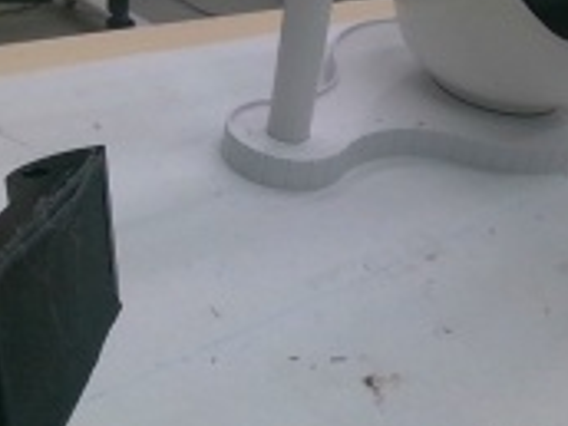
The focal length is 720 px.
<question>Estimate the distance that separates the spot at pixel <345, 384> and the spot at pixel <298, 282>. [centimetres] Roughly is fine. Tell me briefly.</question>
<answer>Close to 5 centimetres.</answer>
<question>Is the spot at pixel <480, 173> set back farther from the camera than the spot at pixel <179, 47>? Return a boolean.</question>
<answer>false</answer>
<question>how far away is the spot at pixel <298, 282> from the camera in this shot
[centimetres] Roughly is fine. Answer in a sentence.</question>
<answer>The spot at pixel <298, 282> sits about 27 centimetres away.</answer>
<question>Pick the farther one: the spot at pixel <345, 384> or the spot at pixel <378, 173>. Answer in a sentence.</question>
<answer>The farther one is the spot at pixel <378, 173>.</answer>
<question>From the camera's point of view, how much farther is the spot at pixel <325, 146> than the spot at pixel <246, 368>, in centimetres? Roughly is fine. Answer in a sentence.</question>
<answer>That's about 9 centimetres.</answer>
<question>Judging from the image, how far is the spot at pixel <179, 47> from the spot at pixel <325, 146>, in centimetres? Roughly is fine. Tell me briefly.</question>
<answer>Around 14 centimetres.</answer>
